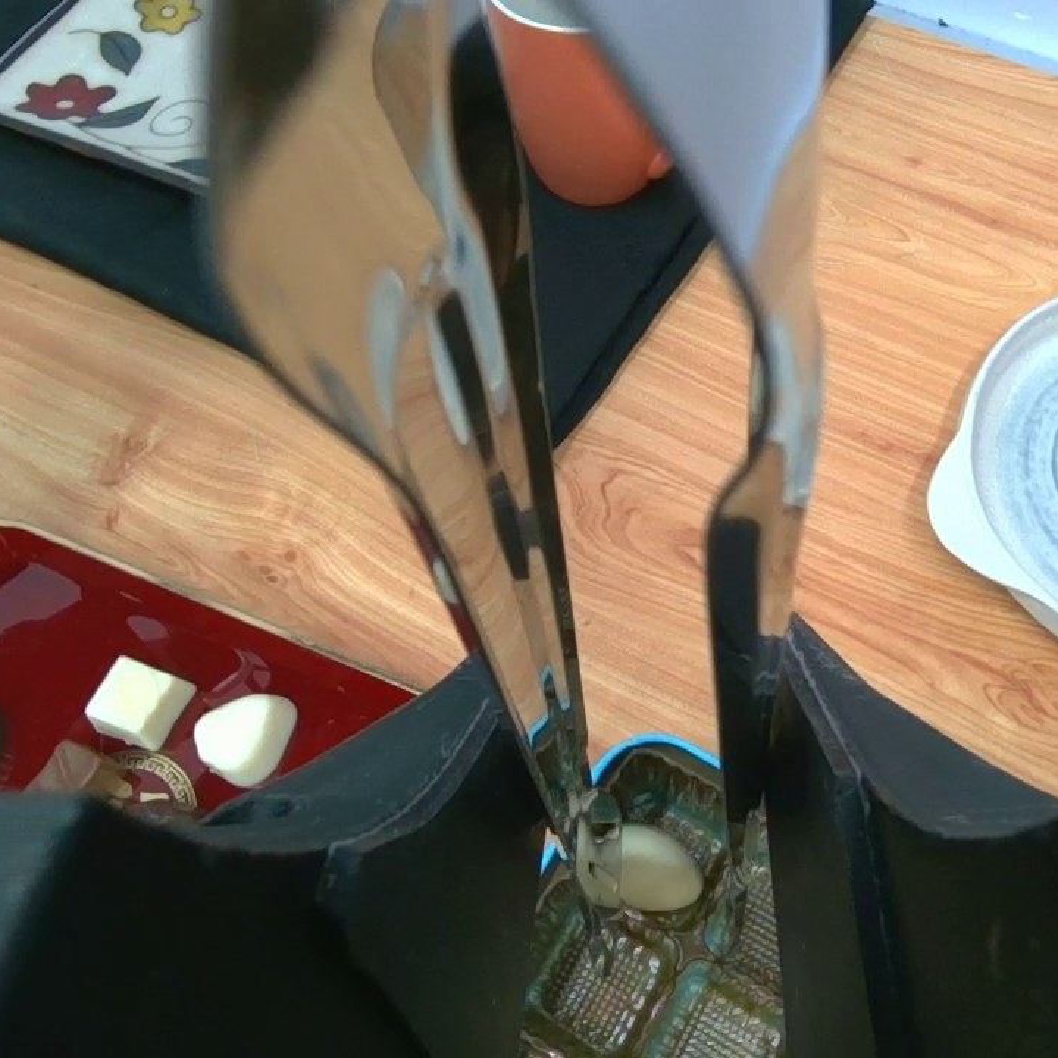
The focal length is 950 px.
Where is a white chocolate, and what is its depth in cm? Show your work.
Position in the image: (140, 700)
Edge pixels: (98, 688), (175, 721)
Size in the image = sqrt((175 - 98)^2 + (721 - 688)^2) = 84 px
True size ≈ 2.9 cm
Distance = focal length * true size / size in the image = 950 * 2.9 / 84 = 32.8 cm
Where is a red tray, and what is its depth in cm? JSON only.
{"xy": [15, 614], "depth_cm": 36.3}
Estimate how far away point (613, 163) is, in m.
0.431
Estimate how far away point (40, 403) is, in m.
0.412
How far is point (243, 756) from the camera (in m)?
0.323
